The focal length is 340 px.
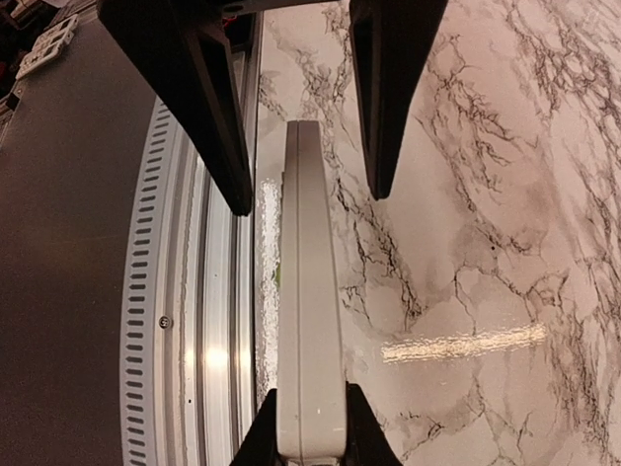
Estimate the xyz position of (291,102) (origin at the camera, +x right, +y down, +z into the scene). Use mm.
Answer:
(-18, -126, 312)

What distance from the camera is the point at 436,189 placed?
0.853 ft

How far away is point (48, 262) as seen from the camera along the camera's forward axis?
30.5cm

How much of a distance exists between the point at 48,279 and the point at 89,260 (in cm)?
7.0

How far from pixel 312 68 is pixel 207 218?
0.185m

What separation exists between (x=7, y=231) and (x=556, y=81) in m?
0.704

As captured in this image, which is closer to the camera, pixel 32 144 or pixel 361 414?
pixel 361 414

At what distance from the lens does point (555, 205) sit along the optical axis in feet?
0.777

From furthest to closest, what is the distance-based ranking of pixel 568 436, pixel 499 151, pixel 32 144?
pixel 32 144 → pixel 499 151 → pixel 568 436

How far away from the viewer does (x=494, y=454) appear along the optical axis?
0.186 m

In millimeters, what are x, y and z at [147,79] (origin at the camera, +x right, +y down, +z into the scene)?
(-41, -39, 74)

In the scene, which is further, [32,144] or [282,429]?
[32,144]

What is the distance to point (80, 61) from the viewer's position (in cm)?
43.4

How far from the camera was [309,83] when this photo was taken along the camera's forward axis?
0.317 meters

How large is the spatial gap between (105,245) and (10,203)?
24.0cm

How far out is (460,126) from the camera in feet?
0.901

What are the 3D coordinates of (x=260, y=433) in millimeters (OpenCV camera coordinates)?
(-11, 46, 69)

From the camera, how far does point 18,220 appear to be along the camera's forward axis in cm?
34.0

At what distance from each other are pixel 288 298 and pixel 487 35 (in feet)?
1.277

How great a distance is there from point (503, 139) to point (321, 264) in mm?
258

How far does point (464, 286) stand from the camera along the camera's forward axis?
0.761ft

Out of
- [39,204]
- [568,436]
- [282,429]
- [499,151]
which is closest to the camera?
[282,429]

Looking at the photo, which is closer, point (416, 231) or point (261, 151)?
point (416, 231)
